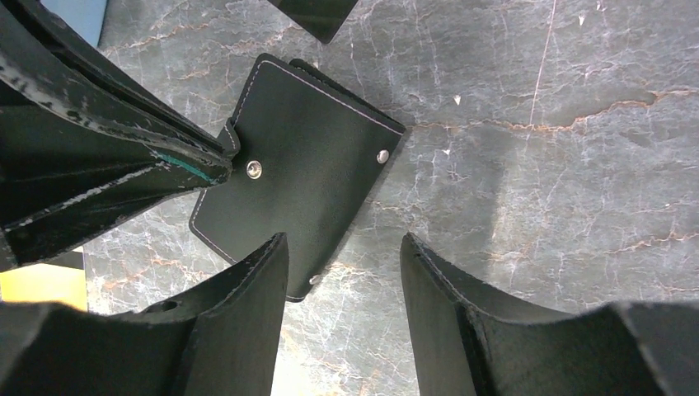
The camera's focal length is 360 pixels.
Input: How far forward of the tool tip is the card holder located at [314, 140], along the tool axis (inches)?
Output: About 1.8 inches
Input: Operator check: the card holder located at [314, 140] left or right of TCP?
Output: Left
